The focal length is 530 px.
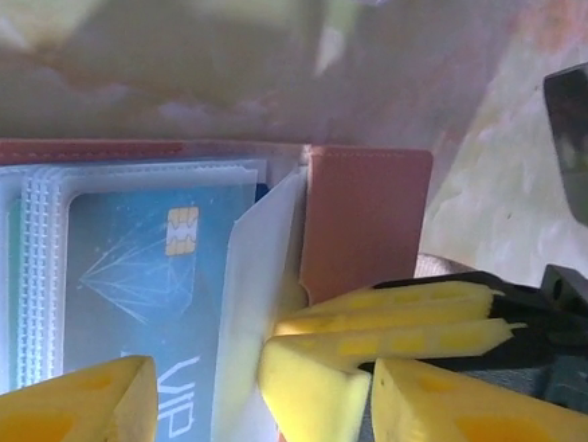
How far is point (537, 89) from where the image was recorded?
0.297 m

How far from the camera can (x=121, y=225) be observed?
0.108 meters

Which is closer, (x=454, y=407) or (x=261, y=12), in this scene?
(x=454, y=407)

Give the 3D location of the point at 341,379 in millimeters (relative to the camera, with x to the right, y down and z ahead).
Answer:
(10, 34, 118)

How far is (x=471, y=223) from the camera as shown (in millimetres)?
272

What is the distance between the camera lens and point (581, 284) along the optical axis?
0.521 ft

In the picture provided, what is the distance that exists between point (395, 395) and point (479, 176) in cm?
20.3

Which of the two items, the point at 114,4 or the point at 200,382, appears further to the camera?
the point at 200,382

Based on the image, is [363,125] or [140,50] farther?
[363,125]

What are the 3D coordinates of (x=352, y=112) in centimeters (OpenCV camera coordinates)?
(2.0, -3.7, 17.9)

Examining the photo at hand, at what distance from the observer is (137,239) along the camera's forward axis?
11.2 cm

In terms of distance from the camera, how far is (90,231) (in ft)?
0.340

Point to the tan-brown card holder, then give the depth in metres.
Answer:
[365,212], 0.173 metres

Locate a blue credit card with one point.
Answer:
[130, 293]

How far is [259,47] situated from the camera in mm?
142

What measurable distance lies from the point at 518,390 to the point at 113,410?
0.080 m

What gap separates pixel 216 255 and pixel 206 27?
57 mm

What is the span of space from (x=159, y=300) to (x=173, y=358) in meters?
0.016

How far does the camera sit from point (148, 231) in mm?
113
